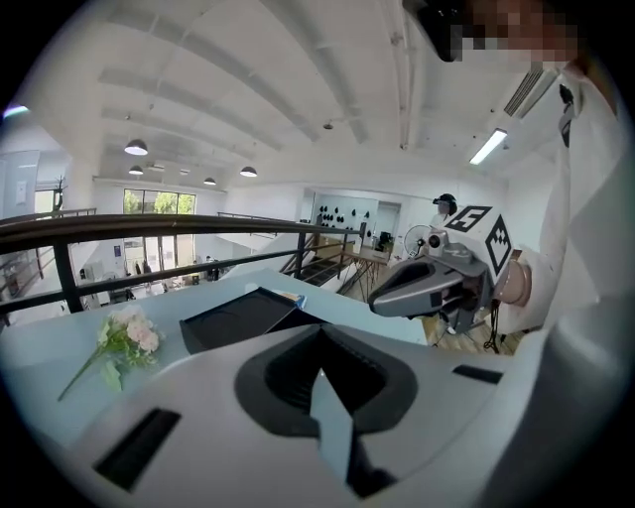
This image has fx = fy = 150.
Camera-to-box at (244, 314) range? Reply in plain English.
The camera is 0.31 metres from the box at (244, 314).

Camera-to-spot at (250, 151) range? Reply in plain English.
The camera is 4.42 metres from the spot at (250, 151).

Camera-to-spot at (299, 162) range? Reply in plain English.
The camera is 4.51 metres from the spot at (299, 162).

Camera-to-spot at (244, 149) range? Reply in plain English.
The camera is 4.23 metres from the spot at (244, 149).

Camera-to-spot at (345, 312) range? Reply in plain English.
The camera is 0.52 metres from the spot at (345, 312).

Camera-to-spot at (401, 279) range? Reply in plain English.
The camera is 0.18 metres from the spot at (401, 279).

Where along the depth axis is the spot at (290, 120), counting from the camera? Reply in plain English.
The depth is 3.03 metres.

